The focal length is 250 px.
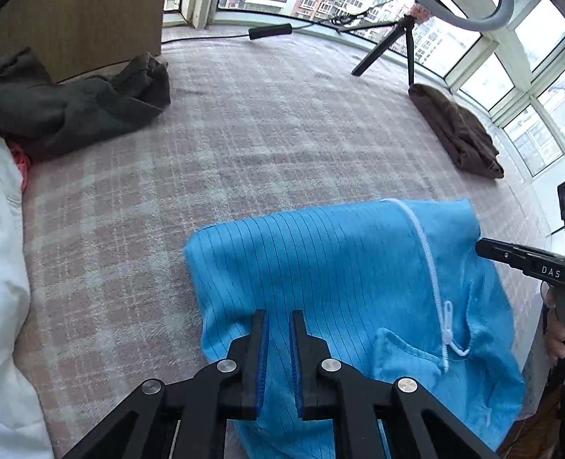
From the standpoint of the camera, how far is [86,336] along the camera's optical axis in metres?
0.096

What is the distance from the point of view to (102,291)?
11.1cm

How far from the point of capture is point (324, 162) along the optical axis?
0.209m

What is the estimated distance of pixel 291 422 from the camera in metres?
0.092

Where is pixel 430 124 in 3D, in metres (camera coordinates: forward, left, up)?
(0.365, -0.271, 0.201)

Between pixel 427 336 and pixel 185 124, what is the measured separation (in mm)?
248

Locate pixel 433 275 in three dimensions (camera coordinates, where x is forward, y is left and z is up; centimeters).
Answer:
(15.2, -10.9, -3.1)

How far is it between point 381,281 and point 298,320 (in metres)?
0.065

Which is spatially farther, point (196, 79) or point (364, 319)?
point (196, 79)

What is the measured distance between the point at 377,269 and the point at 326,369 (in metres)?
0.084

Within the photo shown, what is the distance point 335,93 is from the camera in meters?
0.282

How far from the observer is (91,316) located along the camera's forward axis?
10.3 centimetres

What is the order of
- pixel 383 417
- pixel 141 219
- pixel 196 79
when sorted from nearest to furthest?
1. pixel 383 417
2. pixel 141 219
3. pixel 196 79

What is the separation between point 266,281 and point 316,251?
0.030m

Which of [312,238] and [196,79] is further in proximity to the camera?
[196,79]

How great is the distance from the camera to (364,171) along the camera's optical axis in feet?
0.734

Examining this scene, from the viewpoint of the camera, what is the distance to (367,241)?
0.138 meters

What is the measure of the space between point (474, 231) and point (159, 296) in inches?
11.04

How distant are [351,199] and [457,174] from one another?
258 millimetres

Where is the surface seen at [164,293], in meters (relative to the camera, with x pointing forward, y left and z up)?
(0.124, 0.067, -0.035)

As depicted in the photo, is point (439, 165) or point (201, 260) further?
point (439, 165)

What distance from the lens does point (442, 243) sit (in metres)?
0.169

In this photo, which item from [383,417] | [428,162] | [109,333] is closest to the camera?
[383,417]
